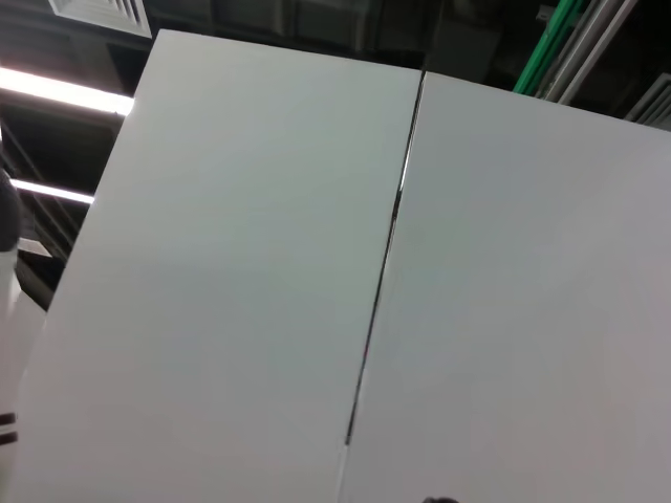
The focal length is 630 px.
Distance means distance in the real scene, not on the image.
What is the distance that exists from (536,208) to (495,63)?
9.747ft

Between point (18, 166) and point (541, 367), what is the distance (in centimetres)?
410.1

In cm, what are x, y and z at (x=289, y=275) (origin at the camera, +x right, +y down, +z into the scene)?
(-6.7, 2.7, 80.0)

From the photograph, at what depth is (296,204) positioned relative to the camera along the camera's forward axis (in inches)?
33.00

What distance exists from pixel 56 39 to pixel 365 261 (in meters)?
3.360

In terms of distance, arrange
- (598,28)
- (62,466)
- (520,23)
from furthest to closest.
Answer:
(520,23)
(598,28)
(62,466)

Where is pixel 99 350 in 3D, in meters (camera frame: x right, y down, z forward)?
(-0.284, 0.113, 0.745)

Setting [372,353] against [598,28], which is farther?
[598,28]

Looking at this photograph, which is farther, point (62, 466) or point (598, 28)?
point (598, 28)

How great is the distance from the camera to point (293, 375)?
75.1cm

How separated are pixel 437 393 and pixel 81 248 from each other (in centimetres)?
47.3

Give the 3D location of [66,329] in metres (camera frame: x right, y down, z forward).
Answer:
(-0.324, 0.090, 0.751)

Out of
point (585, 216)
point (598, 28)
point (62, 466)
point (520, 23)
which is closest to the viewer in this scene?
point (62, 466)

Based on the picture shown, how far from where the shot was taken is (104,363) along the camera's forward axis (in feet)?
2.425

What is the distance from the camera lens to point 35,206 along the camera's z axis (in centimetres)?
402.1

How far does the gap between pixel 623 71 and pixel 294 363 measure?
9.951 ft

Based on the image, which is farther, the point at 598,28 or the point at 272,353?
the point at 598,28

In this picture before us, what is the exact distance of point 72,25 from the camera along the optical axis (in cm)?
340.7

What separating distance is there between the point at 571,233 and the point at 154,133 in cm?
57.6

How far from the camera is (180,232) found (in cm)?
81.2

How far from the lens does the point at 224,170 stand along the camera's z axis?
851 mm

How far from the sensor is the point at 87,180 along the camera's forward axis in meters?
4.498

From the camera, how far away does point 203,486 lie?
695 mm
